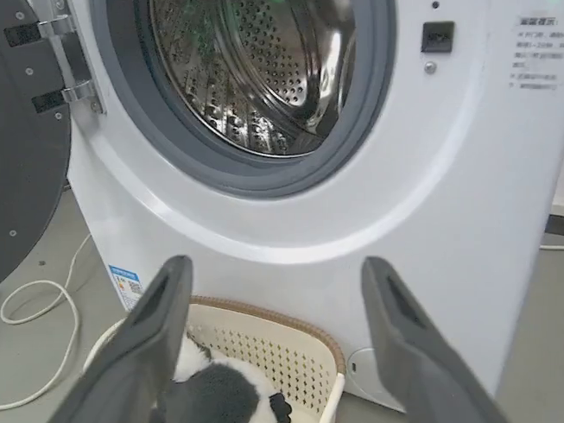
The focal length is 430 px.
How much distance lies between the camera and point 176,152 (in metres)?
0.518

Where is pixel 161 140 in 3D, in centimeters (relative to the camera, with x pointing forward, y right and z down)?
(52.0, -14.8, -8.7)

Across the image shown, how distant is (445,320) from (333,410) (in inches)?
5.66

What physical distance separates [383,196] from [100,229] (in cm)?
45.1

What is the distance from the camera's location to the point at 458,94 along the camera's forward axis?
13.33 inches

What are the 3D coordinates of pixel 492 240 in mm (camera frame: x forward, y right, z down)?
(363, 178, 25)

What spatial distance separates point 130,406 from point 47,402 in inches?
28.28

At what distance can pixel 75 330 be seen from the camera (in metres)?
0.777

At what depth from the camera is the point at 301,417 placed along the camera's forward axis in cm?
52.6

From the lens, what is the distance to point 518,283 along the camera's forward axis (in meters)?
0.372

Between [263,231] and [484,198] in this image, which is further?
[263,231]

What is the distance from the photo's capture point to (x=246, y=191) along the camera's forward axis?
0.494m

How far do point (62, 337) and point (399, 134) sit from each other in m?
0.714

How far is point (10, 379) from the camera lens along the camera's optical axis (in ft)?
2.252

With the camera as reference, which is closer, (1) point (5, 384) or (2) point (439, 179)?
(2) point (439, 179)

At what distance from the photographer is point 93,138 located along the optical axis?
0.563 m

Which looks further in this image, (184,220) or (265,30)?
(265,30)

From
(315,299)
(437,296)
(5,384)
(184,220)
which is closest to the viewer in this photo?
(437,296)

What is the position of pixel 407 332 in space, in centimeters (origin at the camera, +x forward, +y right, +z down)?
(8.4, 2.5, 2.4)

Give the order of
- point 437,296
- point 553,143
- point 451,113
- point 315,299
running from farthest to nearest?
1. point 315,299
2. point 437,296
3. point 451,113
4. point 553,143

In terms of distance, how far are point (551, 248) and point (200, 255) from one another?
0.687m

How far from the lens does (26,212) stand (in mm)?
500

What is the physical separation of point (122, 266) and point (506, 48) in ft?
1.959
